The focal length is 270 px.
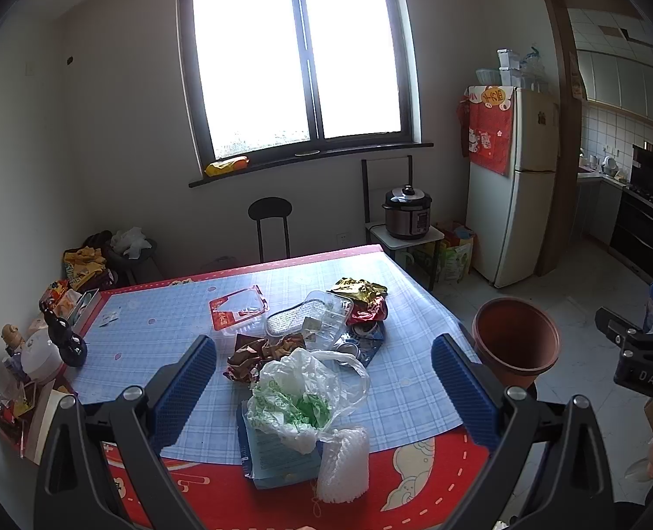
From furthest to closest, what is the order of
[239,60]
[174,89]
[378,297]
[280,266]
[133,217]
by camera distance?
[133,217]
[239,60]
[174,89]
[280,266]
[378,297]

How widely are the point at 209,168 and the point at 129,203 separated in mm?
573

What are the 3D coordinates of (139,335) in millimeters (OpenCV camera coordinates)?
(-555, 210, 635)

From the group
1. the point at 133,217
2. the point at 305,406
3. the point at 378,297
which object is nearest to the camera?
the point at 305,406

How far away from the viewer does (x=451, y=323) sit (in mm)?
512

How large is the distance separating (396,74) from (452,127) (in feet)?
1.825

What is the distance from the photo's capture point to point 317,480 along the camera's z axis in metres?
0.288

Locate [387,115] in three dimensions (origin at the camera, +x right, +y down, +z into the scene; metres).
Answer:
(0.438, -1.059, 1.663)

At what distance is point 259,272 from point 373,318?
0.446 meters

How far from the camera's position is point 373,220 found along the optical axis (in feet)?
6.022

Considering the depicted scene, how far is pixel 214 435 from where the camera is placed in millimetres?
391

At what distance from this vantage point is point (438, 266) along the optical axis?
5.838 ft

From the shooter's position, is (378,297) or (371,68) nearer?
(378,297)

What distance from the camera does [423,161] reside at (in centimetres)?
170.8

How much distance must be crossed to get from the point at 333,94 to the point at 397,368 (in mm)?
1643

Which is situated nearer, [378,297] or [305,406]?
[305,406]

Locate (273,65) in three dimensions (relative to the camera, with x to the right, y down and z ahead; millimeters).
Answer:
(-324, -1225, 1285)

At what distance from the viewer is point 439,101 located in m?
1.492

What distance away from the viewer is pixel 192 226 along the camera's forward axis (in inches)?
58.92

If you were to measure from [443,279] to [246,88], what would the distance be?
1.846m

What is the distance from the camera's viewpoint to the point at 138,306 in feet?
2.474

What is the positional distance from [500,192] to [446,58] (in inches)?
40.49

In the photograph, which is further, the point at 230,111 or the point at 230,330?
the point at 230,111
